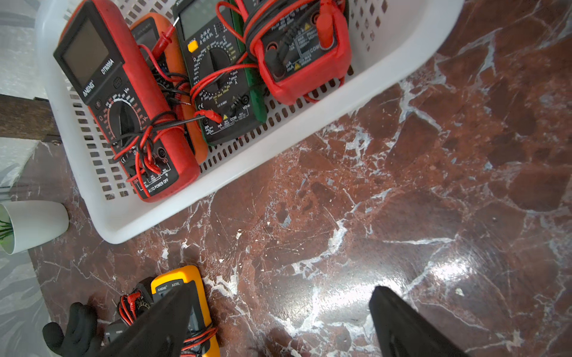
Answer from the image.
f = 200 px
**How far away does the orange-cased multimeter seen at (147, 29) sit from the point where this was shot? Answer in centimeters. Tell me briefly.**
23.9 centimetres or so.

**How far away does the white basket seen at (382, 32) sit from the point where this was shot? Answer in centimeters. Tell me briefly.**
14.5 centimetres or so.

**Is it a move to the right to line the TCP up with the white basket?**
Yes.

**Figure out whether the orange-cased multimeter seen at (147, 29) lies left or right of the hand. Tell me briefly.**
I'm going with left.

